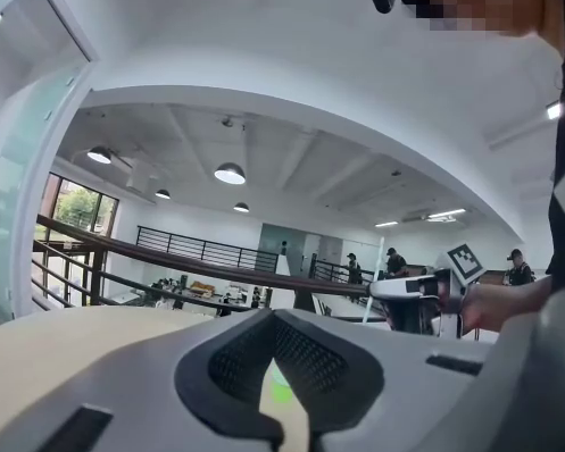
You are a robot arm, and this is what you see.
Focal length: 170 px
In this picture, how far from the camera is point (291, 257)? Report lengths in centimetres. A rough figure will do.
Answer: 688 centimetres
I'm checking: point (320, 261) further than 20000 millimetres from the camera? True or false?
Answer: false
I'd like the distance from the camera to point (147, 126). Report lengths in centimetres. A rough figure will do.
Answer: 287 centimetres
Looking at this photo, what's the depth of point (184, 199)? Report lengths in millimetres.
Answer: 5944 millimetres
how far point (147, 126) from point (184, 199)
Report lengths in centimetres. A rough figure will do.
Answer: 339 centimetres
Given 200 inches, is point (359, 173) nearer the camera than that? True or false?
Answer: true
